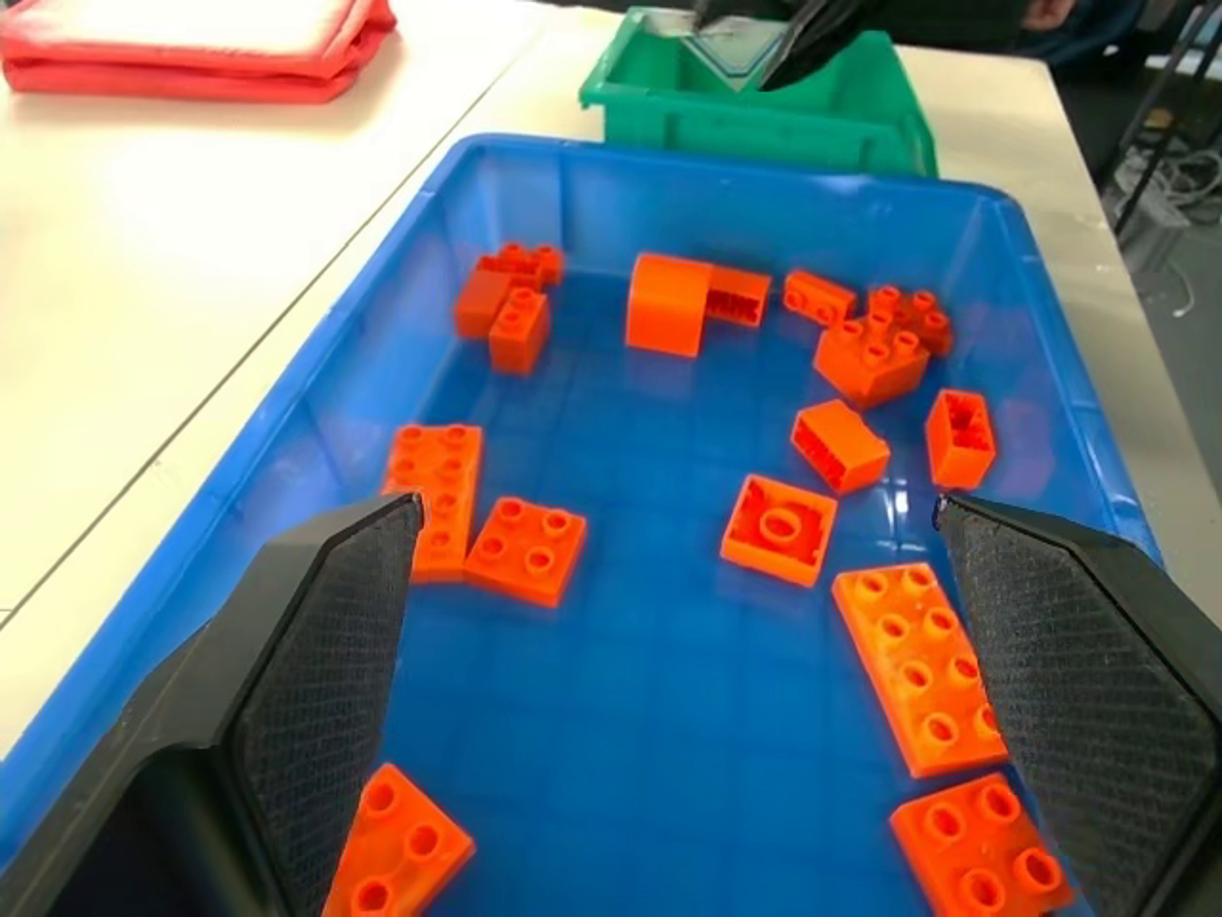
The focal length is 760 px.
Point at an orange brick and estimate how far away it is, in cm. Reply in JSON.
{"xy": [913, 648], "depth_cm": 20.7}
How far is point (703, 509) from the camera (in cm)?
25.0
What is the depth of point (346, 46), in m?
0.489
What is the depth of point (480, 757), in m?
0.194
